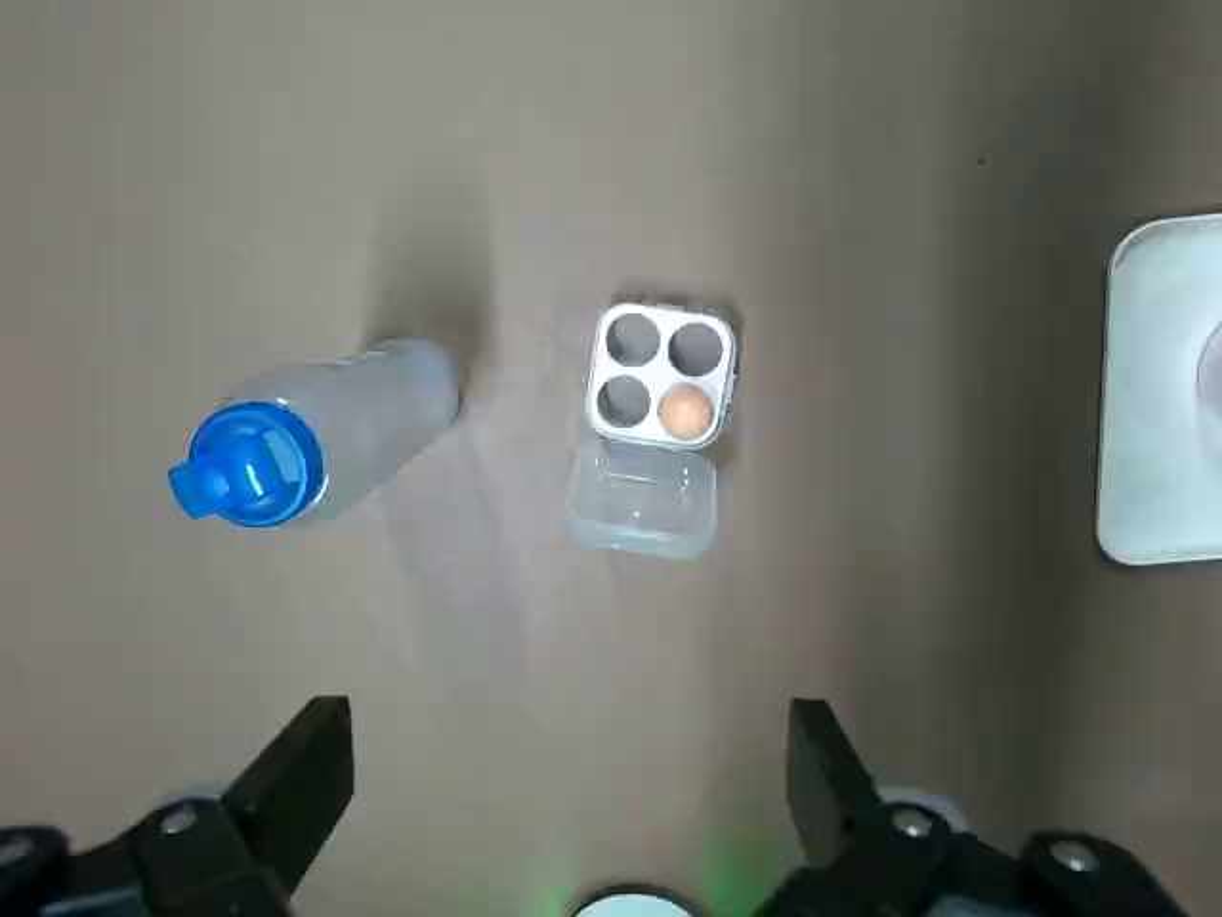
For the brown egg, the width is 1.6 inches.
Depth comparison of the bottle and the egg carton at (652,348): the farther is the egg carton.
The vector from the egg carton at (652,348) to the brown egg at (684,411) has a length of 2.3 inches.
To grasp the egg carton at (652,348), the gripper must open about 4.3 inches.
